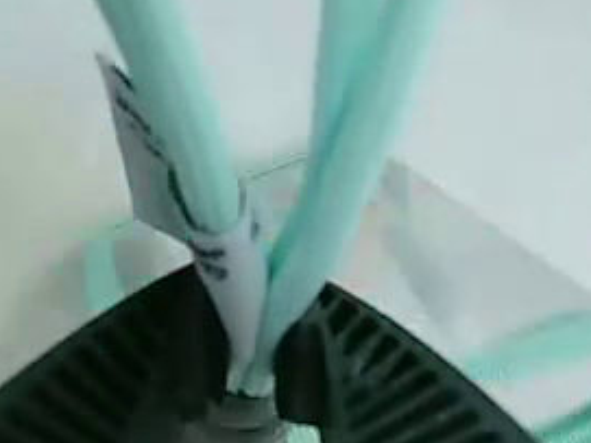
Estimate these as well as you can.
Question: Could you check which is nearer to the camera, pixel (86,20) or pixel (341,382)?
Answer: pixel (341,382)

Question: What's the z-distance of the pouch seen at (459,278) from the camera, in cm? Just the number.
Answer: 40.2

Question: how far away is pixel (472,42) from the camera in this shot
Answer in cm. Just the number.
Answer: 44.5

Question: How far does pixel (107,295) lie from the point of view of this shot, in cm? Just the number.
Answer: 39.4

Question: the depth at pixel (404,228), in cm? Just the number.
Answer: 41.1

